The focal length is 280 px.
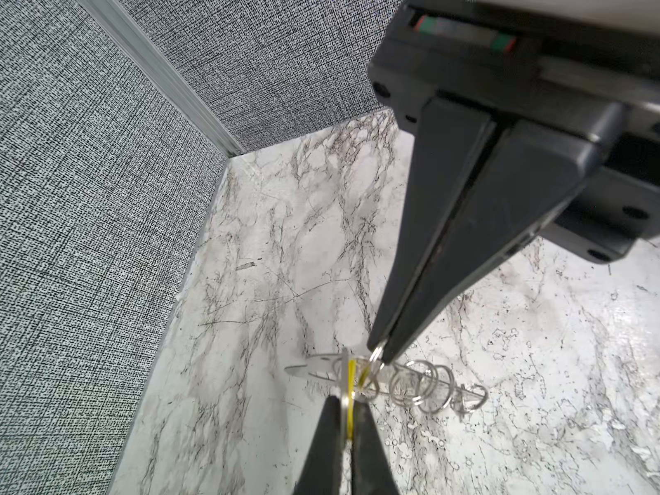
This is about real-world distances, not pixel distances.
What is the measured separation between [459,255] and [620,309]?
0.998 ft

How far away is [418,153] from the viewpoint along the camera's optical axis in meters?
0.081

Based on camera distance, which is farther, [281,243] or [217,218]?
[217,218]

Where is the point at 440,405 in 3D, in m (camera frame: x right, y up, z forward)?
(0.116, -0.154, 0.280)

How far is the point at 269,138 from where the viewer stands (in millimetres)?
724

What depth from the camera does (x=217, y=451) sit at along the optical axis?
0.370 m

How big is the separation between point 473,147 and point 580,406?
0.293m

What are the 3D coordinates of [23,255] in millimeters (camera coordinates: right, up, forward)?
(-428, -10, 409)

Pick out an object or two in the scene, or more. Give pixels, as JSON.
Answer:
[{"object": "chain", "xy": [419, 386]}]

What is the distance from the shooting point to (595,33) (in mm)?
62

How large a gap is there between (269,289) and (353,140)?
11.96 inches

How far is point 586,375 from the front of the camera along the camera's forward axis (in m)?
0.241

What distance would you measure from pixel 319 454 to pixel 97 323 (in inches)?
21.89

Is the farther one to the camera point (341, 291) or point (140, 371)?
point (140, 371)

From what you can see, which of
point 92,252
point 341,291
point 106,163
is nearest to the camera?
point 341,291

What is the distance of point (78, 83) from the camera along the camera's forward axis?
19.23 inches

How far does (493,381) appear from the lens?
271mm

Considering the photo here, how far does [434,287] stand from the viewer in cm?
8.3
